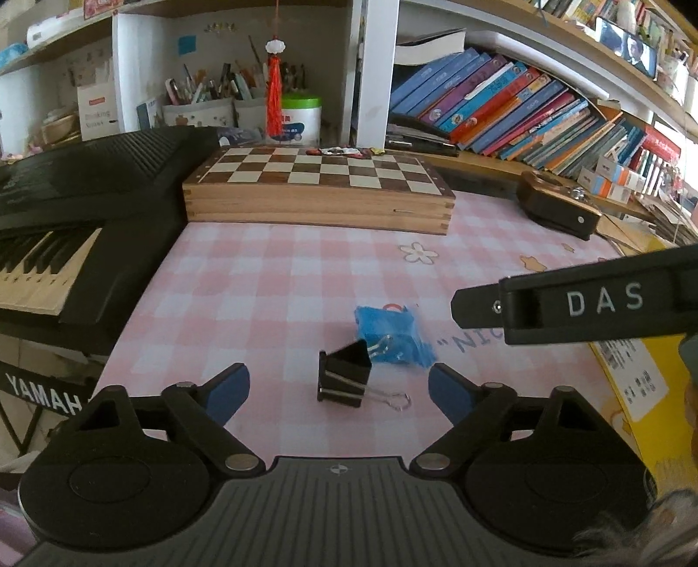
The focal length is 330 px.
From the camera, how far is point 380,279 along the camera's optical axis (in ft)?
0.901

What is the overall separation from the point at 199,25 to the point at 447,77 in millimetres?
535

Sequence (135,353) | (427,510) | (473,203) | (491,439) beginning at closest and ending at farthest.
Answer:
(427,510) < (491,439) < (135,353) < (473,203)

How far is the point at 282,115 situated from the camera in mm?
439

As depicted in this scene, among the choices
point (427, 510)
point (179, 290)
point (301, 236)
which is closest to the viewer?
point (427, 510)

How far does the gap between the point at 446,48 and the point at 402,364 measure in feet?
1.434

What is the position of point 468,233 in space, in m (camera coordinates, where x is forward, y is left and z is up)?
(0.353, -0.153, 0.065)

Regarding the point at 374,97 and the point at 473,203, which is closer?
the point at 374,97

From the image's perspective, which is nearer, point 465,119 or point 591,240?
point 591,240

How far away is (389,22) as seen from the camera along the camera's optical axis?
0.992ft

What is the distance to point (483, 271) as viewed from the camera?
29.8 cm

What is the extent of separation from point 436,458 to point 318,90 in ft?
2.163

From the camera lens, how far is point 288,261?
0.285 m

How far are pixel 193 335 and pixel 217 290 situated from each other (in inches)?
1.90

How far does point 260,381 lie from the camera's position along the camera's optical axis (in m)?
0.191

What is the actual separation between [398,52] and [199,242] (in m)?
0.365

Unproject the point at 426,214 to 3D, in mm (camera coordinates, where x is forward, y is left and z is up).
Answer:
(326, -93, 78)

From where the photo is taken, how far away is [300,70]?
21.20 inches

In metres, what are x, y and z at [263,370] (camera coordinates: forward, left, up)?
(0.198, 0.046, -0.050)

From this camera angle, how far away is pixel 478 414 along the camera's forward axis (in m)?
0.077

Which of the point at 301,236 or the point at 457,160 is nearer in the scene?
the point at 301,236

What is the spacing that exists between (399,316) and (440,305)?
0.065 m

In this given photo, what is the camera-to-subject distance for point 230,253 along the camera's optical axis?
0.943 feet
